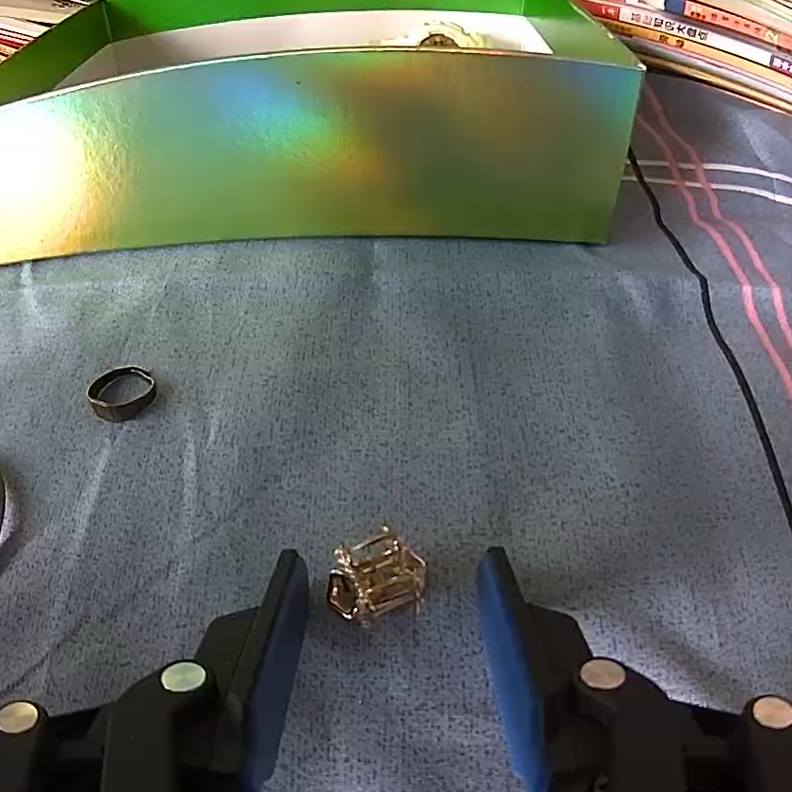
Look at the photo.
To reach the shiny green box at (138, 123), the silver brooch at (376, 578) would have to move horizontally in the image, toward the left.
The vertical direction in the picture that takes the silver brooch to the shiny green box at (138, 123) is up.
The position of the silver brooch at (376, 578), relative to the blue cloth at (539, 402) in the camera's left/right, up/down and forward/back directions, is 4.4 cm left, 3.8 cm down and 4.0 cm back.
